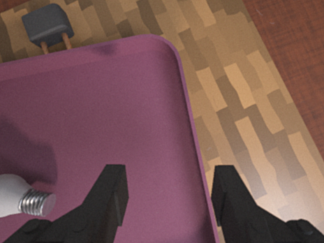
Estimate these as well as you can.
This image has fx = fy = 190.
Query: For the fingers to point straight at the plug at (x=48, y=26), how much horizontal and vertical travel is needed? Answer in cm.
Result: 9.8 centimetres left; 7.4 centimetres up
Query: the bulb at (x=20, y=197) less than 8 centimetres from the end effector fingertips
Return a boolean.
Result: False
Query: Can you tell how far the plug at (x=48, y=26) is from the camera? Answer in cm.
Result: 15.3 centimetres
